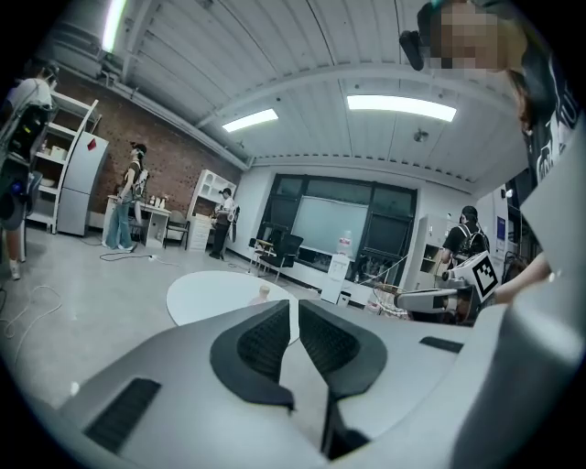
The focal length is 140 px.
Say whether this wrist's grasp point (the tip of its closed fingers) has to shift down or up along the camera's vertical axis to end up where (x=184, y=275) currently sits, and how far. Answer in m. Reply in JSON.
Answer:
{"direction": "down", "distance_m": 0.518}

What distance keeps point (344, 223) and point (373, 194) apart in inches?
35.35

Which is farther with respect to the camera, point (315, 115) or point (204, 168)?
point (204, 168)

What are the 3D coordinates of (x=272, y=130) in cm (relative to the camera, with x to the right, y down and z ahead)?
(-40.8, -209.5, 238.5)

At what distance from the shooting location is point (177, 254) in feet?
7.041

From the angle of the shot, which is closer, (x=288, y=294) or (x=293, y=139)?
(x=288, y=294)

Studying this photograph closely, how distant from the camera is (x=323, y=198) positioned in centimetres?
320.5

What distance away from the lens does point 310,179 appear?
134.12 inches

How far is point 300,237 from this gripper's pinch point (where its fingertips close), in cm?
250.2

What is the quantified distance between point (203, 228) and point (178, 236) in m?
0.765

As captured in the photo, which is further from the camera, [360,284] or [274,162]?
[274,162]

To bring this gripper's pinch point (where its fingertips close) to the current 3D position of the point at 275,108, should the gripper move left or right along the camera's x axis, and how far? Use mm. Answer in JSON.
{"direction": "left", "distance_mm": 295}

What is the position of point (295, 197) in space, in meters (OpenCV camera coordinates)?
(0.069, -0.947, 3.475)

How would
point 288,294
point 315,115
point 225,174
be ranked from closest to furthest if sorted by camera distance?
point 288,294, point 315,115, point 225,174

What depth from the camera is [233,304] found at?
46.1cm

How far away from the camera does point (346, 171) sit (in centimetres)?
274.6

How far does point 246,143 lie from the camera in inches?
118.63

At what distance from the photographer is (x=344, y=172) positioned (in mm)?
2803

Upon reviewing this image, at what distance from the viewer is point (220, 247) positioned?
2924mm

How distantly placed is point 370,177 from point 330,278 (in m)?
2.266

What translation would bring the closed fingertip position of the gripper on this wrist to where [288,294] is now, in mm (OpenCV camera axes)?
(-26, 233, 511)

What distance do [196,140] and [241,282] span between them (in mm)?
3720

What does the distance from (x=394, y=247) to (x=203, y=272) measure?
3.077m

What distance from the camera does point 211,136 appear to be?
9.399 feet

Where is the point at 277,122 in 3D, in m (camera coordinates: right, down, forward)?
(-0.270, -2.060, 2.119)

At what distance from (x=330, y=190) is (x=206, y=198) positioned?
3.001 m

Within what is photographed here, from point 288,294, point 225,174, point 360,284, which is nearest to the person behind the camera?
point 288,294
